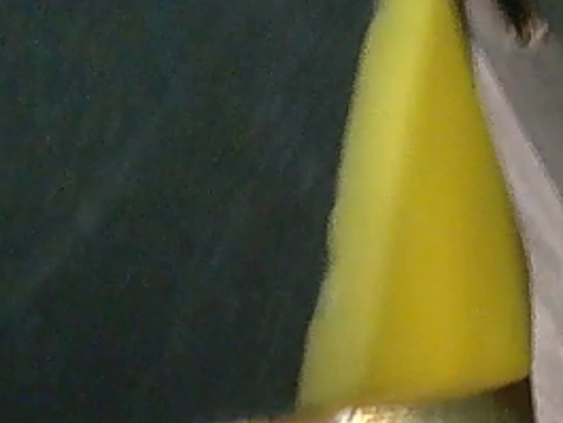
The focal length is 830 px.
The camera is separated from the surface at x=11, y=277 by 4 centimeters.
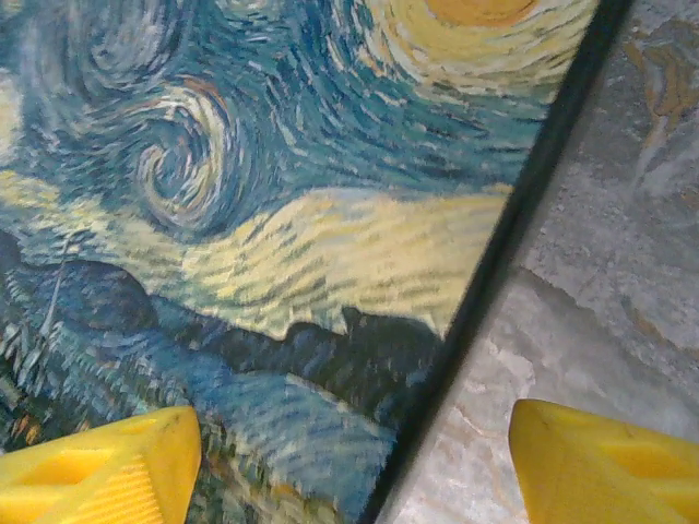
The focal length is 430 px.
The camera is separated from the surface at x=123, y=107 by 11 centimeters.
